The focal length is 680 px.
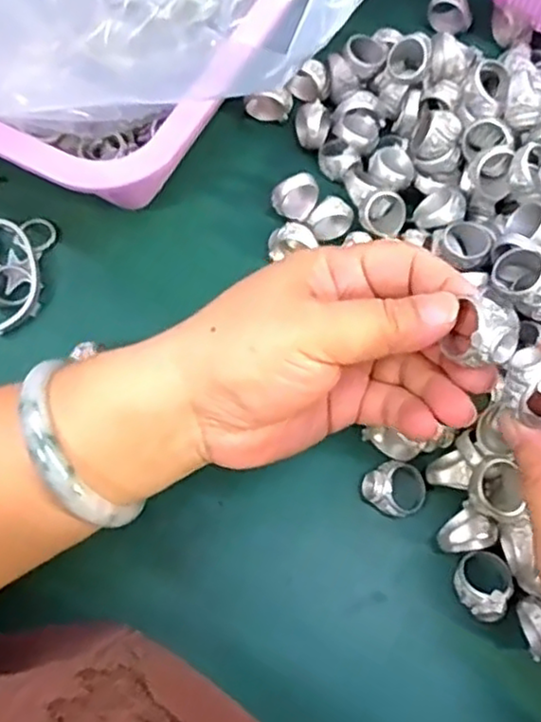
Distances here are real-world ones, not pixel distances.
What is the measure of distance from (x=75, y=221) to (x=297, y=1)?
0.526 ft

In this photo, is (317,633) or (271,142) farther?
(271,142)

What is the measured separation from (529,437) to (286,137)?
0.757 ft

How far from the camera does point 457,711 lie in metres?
0.30

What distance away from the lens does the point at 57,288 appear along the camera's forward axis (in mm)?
357

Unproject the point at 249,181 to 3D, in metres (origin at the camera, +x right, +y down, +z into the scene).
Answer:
(-0.011, -0.101, 0.378)

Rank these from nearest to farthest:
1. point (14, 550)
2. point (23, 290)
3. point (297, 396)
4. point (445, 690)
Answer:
point (297, 396), point (14, 550), point (445, 690), point (23, 290)

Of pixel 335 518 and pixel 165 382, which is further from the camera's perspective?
pixel 335 518

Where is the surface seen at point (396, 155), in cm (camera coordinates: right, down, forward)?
(6.7, -10.9, 35.1)

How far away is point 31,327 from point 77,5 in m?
0.16

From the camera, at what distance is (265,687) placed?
0.998 feet

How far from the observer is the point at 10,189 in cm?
37.4

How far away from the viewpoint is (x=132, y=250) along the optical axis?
1.205 feet

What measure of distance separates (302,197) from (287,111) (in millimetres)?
58

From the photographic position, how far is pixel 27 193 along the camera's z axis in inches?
14.66

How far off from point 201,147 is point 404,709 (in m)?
0.30

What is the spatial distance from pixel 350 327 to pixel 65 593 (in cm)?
18.7

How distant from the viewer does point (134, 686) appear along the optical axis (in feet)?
0.81

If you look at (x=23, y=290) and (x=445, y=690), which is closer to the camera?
(x=445, y=690)

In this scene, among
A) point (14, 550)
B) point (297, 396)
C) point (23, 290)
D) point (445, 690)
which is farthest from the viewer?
point (23, 290)

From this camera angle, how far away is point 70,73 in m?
0.30

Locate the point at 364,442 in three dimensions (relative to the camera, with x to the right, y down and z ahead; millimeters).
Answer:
(45, 38, 327)

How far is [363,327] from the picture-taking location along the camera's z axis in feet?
0.75
